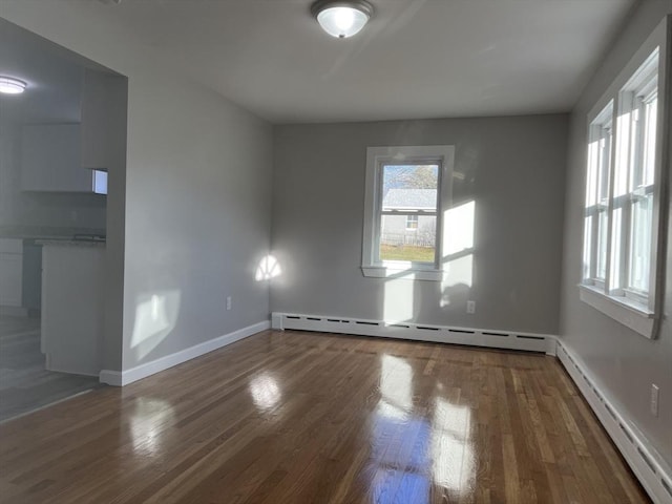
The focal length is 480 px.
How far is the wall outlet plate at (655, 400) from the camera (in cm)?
205.9
